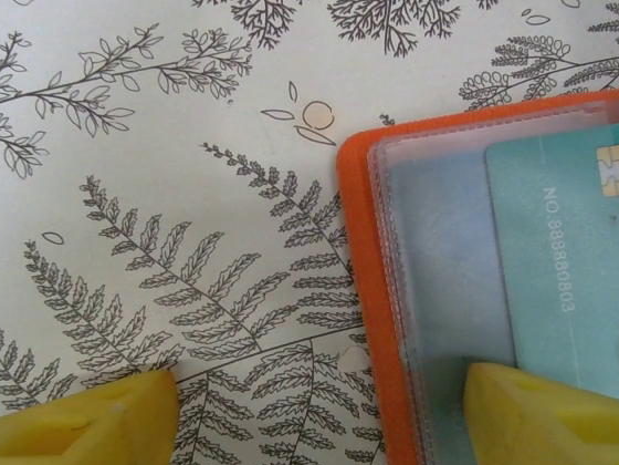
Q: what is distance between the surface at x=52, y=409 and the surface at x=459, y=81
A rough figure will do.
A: Estimated: 0.11 m.
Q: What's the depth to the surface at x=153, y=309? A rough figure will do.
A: About 0.10 m.
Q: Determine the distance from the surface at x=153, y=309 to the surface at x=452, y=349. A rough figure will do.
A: About 0.07 m.
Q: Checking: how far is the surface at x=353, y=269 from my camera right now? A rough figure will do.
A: Maybe 0.10 m.
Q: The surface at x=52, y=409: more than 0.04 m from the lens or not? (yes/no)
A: yes
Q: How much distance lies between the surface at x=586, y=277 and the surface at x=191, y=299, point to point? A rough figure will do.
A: Around 0.09 m, point to point.
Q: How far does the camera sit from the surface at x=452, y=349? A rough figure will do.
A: Maybe 0.09 m.
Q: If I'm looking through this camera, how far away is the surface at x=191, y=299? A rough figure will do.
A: 0.10 m from the camera.
